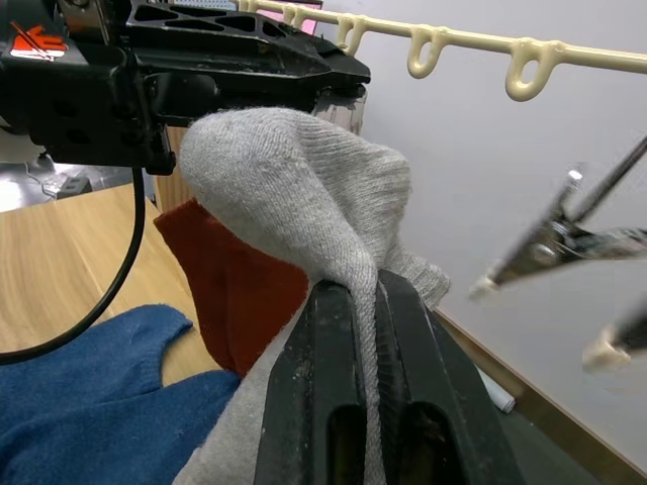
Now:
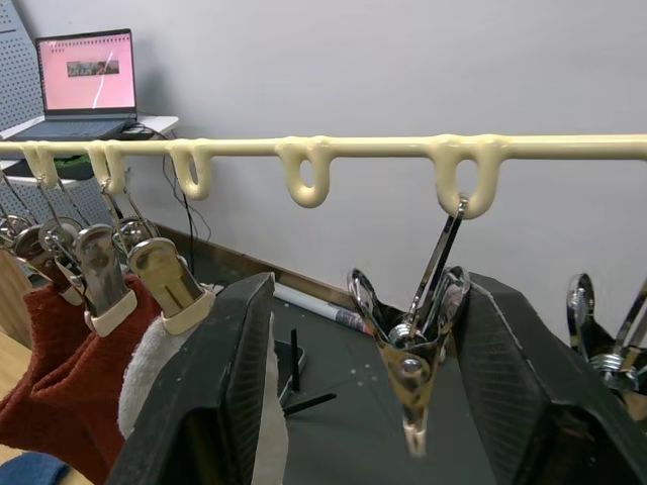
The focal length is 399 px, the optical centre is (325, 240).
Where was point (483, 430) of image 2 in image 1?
on the gripper
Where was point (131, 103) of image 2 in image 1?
hidden
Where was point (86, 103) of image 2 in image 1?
hidden
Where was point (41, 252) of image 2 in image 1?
moved
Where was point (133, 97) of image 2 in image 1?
hidden
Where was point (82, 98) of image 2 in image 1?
hidden
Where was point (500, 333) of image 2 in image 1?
on the gripper
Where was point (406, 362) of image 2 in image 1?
moved
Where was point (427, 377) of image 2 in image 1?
moved
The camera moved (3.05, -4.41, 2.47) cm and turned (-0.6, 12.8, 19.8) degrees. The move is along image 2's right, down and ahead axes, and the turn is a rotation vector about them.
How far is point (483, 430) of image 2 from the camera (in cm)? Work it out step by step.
Match in image 1: it moves with the camera, so can't triangulate
Estimated depth ≈ 7.8 cm
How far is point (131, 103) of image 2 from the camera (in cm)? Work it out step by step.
Match in image 1: hidden, so can't triangulate
Estimated depth ≈ 107.1 cm
